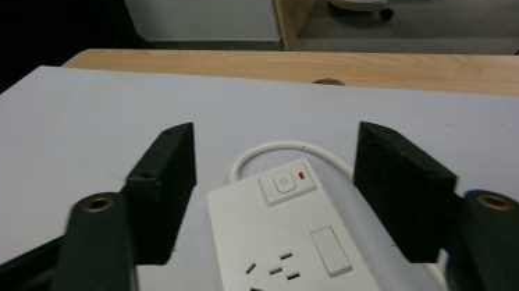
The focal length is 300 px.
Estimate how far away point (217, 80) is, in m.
0.396
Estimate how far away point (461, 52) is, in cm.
123.1
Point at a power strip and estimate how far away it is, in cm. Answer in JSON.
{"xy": [290, 249], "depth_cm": 18.9}
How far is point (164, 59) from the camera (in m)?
0.518
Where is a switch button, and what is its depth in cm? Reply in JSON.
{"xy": [288, 183], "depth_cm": 22.2}
